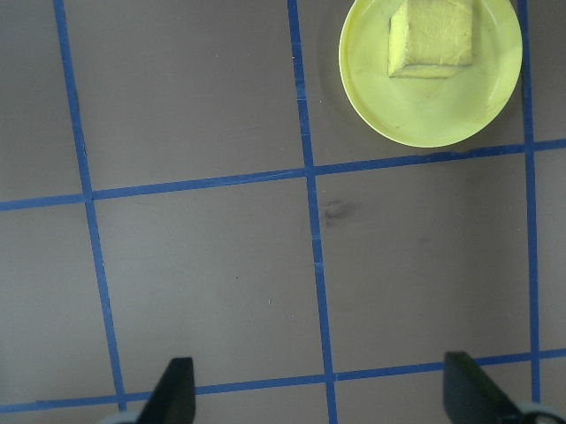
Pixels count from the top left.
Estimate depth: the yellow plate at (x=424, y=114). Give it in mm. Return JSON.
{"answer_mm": 433}
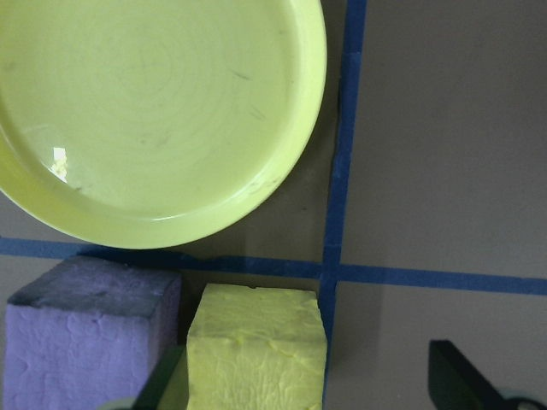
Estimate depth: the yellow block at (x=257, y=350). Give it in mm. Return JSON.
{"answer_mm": 167}
